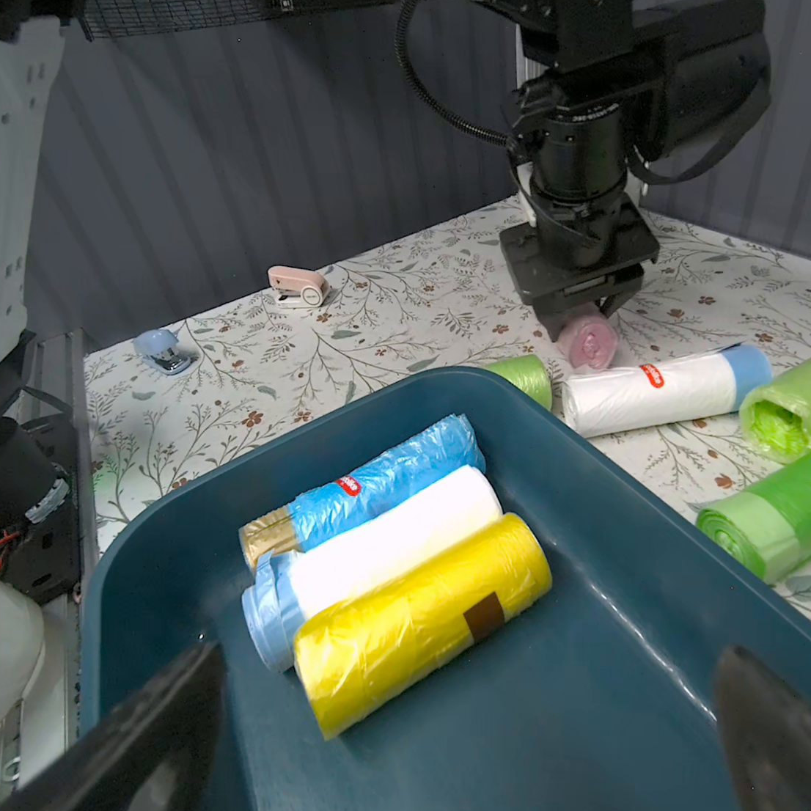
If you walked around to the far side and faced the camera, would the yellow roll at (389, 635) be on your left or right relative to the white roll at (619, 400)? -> right
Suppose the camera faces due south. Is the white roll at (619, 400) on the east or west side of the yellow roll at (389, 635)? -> west
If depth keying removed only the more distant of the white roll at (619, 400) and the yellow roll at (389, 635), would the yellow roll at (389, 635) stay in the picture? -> yes
